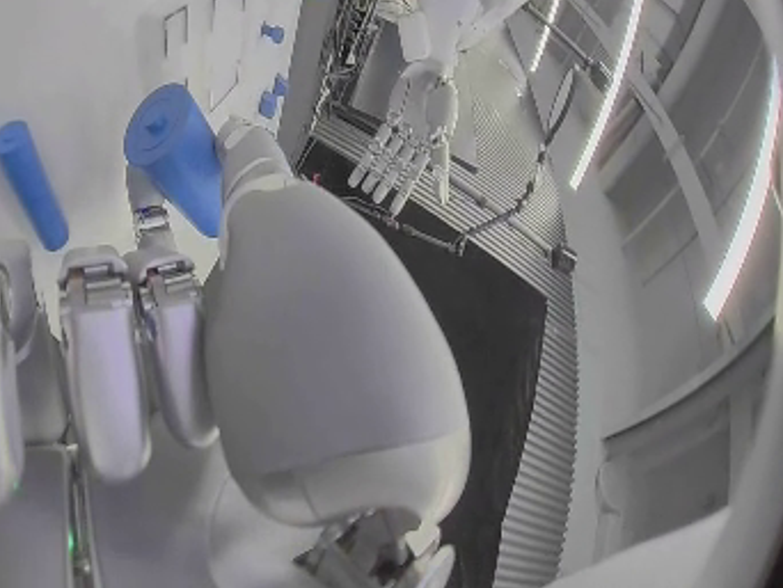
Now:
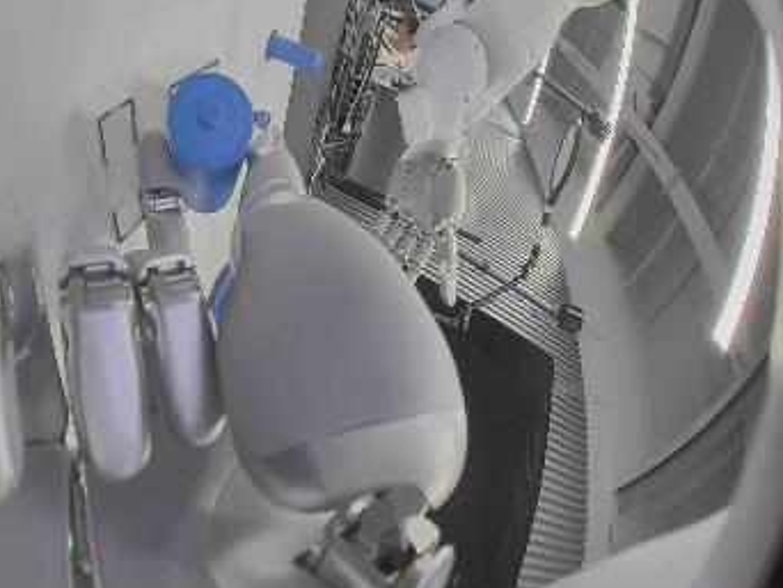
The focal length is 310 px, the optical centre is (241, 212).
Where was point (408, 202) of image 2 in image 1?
[407, 115]
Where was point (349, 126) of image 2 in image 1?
[353, 57]
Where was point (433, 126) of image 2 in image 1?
[430, 47]
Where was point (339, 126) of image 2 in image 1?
[344, 58]
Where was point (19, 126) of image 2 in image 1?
[114, 12]
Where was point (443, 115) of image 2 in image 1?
[438, 37]
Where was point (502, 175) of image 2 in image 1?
[502, 112]
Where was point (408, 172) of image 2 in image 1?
[408, 88]
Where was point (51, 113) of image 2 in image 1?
[134, 5]
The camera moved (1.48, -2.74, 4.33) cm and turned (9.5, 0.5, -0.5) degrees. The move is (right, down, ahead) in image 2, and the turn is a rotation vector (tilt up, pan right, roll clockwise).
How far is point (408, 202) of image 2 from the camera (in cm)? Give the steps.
In image 1: (407, 115)
Lens distortion: too large to triangulate
Estimated depth: about 37.4 cm
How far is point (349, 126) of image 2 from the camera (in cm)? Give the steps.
In image 1: (353, 57)
Lens distortion: too large to triangulate
Estimated depth: about 84.0 cm
